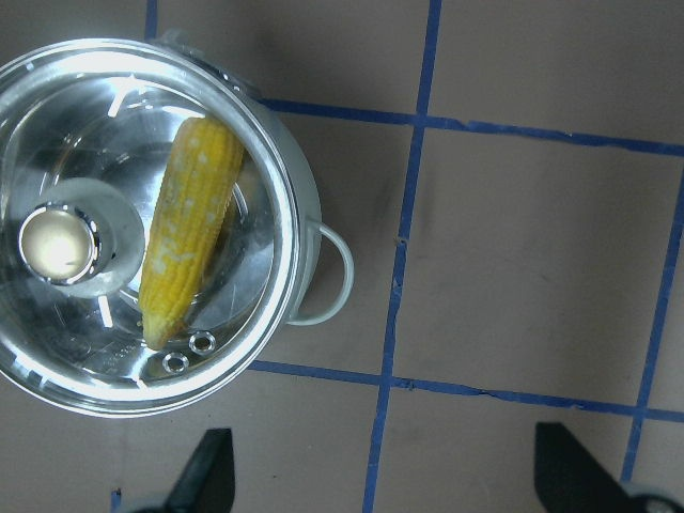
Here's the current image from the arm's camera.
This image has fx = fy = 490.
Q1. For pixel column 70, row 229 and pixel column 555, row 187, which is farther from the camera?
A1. Pixel column 555, row 187

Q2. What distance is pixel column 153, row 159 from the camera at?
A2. 0.408 m

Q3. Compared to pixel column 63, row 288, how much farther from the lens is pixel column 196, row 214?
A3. 0.076 m

